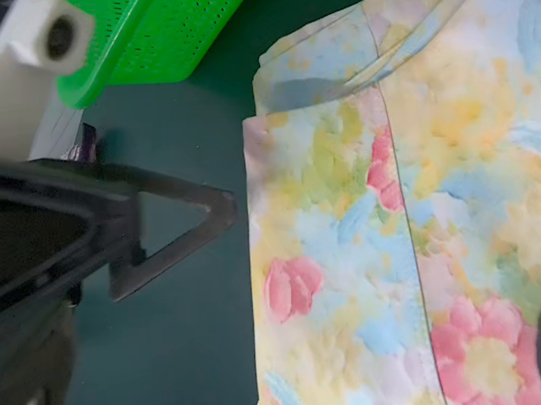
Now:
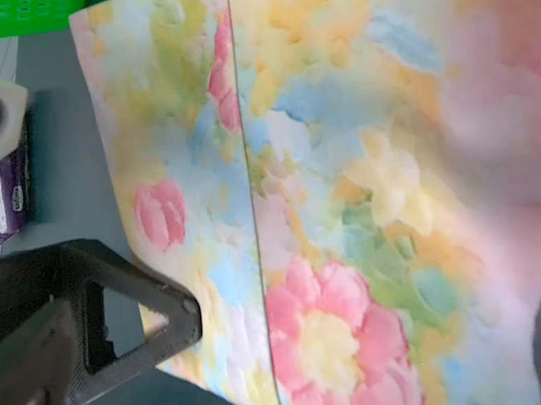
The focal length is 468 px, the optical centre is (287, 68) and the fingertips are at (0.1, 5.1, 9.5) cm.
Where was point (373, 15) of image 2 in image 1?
[514, 126]
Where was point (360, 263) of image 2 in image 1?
[513, 296]
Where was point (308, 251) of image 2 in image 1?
[470, 292]
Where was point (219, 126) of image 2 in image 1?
[379, 209]
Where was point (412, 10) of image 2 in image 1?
out of view
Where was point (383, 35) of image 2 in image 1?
[521, 138]
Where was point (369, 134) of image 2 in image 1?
[512, 205]
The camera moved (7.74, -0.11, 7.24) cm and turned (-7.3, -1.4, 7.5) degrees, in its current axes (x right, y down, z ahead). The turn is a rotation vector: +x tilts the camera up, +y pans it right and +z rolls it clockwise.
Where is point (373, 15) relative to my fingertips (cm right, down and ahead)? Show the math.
Same point in image 1: (514, 126)
Lens distortion: small
Corrected for the turn = (514, 126) rotated by (7.3, 1.4, -7.5) degrees = (529, 36)
Parallax in x = 529 - 373 = 156 px
Pixels from centre = 529 - 287 = 242 px
Depth = (focal length · move right - pixels from centre · move ahead) / parallax = (468 · 7.74 - 242 · 7.24) / 156 = (3622.32 - 1752.08) / 156 = 1870.24 / 156 = 12.0 cm
Right of the camera = (x - centre x) · depth / focal length = (373 - 287) · 12.0 / 468 = 2.2 cm
Down from the camera = (y - centre y) · depth / focal length = (15 - 68) · 12.0 / 468 = -1.4 cm
Offset = (right, down, depth) - fingertips = (2.2, -1.4, 12.0) - (0.1, 5.1, 9.5) = (2.1, -6.5, 2.5) cm
If I closed now, would that point be between the fingertips? no
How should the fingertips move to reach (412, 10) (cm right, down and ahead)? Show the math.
Same point in image 1: out of view, so can't triangulate
Depth by eye ≈ 11.1 cm
Right of the camera = (x - centre x) · depth / focal length = (412 - 287) · 11.1 / 468 = 3.0 cm
Down from the camera = (y - centre y) · depth / focal length = (10 - 68) · 11.1 / 468 = -1.4 cm
Offset = (right, down, depth) - fingertips = (3.0, -1.4, 11.1) - (0.1, 5.1, 9.5) = (2.9, -6.5, 1.6) cm
If I closed now, would that point be between the fingertips? no
